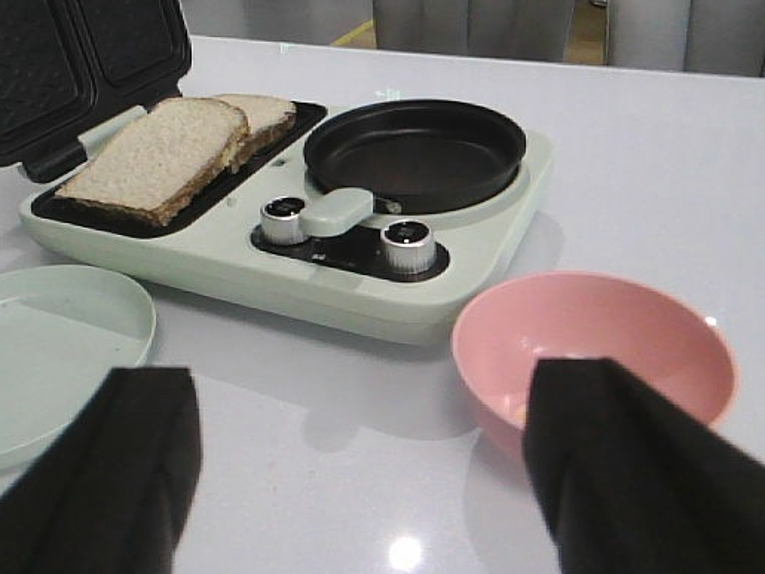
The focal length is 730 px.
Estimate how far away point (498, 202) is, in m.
0.487
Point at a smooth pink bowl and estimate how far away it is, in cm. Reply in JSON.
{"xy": [565, 314], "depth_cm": 41.4}
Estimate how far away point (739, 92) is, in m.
0.779
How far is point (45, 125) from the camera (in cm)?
57.6
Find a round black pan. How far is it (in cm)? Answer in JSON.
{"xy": [430, 155], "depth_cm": 57.3}
